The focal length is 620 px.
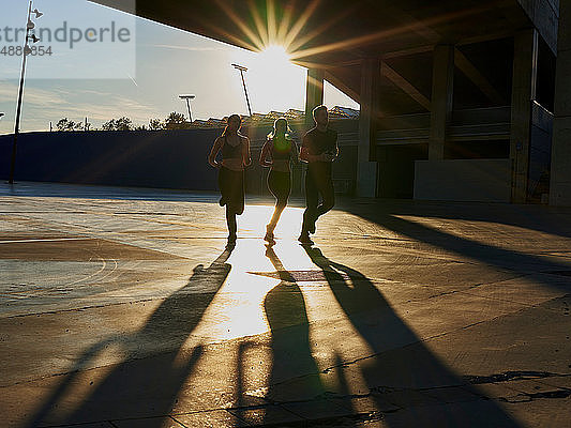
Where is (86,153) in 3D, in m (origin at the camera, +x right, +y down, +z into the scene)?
(-20.39, -6.20, 63.38)

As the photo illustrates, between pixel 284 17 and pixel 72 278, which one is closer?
pixel 72 278

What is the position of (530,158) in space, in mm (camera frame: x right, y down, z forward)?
(11933, -2683, 29759)

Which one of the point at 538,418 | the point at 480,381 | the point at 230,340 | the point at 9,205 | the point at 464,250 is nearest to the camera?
the point at 538,418

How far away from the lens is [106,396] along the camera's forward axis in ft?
7.32

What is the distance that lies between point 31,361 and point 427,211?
55.3ft

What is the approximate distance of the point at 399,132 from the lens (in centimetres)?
3664

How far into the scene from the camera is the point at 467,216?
1614cm

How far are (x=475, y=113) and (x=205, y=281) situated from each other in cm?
3101

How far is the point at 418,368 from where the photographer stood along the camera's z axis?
105 inches

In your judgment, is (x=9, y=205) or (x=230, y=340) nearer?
(x=230, y=340)

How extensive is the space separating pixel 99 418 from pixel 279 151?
6.89m

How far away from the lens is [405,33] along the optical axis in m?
32.3

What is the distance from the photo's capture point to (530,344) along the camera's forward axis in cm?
307

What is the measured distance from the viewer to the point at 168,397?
88.4 inches

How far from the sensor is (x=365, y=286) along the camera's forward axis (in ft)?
15.8

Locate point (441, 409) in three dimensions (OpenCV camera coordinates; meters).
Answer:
(0.56, 0.70, 2.19)

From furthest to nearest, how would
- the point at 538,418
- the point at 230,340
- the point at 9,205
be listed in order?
the point at 9,205 > the point at 230,340 > the point at 538,418

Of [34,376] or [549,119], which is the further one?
[549,119]

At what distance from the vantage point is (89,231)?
887 centimetres

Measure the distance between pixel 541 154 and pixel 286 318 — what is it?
31.1m

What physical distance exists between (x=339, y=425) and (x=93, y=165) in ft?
210

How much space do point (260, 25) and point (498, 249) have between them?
26.0 metres
